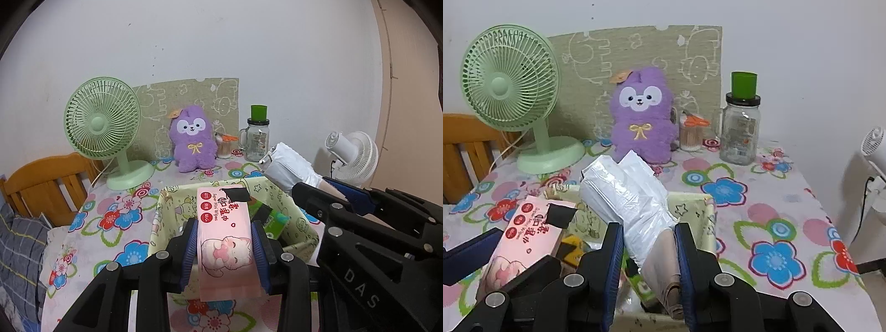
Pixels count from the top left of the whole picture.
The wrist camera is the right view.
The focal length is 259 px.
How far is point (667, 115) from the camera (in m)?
0.535
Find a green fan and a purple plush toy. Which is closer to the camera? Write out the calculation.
Green fan: pixel (510, 88), depth ≈ 40.0 cm
Purple plush toy: pixel (641, 116), depth ≈ 51.8 cm
Compare the depths: 40.0 < 51.8
Answer: green fan
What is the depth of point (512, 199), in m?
0.449
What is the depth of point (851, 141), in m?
0.592
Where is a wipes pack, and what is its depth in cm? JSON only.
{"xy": [528, 235], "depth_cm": 13.9}
